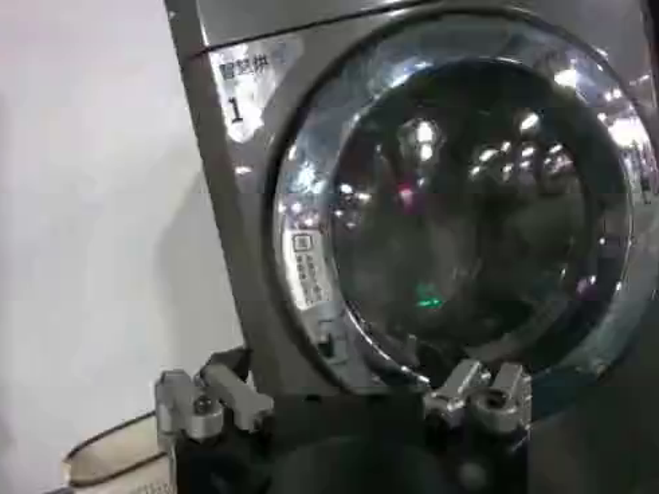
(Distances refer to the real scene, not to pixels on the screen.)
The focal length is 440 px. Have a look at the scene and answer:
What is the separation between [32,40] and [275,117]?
1092mm

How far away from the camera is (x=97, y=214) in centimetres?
123.1

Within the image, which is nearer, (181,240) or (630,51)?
(630,51)

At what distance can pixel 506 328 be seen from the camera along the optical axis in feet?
2.098

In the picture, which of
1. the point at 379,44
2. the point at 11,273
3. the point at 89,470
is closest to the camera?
the point at 379,44

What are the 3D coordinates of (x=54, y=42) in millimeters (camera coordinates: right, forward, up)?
(-782, 1239, 581)

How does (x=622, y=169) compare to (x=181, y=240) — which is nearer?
(x=622, y=169)

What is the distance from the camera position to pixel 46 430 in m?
1.186

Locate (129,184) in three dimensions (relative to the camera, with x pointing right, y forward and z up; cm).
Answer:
(-56.9, 124.6, 17.7)

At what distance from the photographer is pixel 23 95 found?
1221 millimetres

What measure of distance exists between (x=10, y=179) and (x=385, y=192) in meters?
1.141

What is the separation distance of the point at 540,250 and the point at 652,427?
1.097 ft

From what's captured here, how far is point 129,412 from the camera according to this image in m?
1.213

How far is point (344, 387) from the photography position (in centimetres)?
58.4

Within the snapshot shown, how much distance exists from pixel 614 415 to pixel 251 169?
0.647 metres

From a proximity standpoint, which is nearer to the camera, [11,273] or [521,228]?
[521,228]

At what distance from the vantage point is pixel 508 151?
0.637 metres

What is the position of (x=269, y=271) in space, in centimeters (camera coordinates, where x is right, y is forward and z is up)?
(-8.0, 58.7, -3.3)

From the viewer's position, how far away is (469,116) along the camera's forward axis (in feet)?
2.027

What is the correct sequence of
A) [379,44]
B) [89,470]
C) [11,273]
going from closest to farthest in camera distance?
[379,44]
[89,470]
[11,273]

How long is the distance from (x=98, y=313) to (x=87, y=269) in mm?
128

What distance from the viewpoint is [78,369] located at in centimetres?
120.4

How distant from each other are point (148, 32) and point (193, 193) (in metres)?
0.488
